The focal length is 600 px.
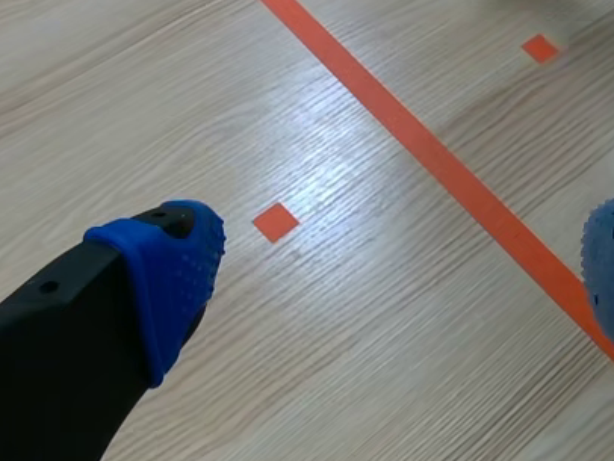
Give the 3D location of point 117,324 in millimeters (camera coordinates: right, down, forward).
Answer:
(-29, 14, 95)

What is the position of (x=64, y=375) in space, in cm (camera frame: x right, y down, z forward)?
(-3.3, 2.0, 8.4)

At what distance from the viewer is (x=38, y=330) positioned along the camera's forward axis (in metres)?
0.079

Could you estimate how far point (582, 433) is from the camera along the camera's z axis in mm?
283

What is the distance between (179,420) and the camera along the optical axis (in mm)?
302

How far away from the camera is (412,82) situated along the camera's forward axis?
15.08 inches

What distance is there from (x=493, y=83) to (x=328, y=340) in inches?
7.91

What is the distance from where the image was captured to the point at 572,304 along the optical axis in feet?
1.021

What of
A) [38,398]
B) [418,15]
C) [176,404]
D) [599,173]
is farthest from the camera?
[418,15]

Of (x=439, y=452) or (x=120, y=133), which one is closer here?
(x=439, y=452)

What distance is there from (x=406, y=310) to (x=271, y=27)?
221mm

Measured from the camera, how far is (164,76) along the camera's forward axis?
0.399 meters

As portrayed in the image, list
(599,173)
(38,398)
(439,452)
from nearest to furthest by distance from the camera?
(38,398)
(439,452)
(599,173)

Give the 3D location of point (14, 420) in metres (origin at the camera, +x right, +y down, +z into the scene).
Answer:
(-0.035, 0.023, 0.076)

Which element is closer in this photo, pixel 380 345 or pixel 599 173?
pixel 380 345

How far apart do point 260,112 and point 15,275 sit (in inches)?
6.69

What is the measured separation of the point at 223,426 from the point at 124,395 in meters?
0.212

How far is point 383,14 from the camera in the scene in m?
0.411

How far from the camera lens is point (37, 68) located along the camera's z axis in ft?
1.344

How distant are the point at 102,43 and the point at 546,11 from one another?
1.027 feet

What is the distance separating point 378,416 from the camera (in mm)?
295

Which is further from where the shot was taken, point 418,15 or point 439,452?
point 418,15

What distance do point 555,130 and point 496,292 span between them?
0.118 m
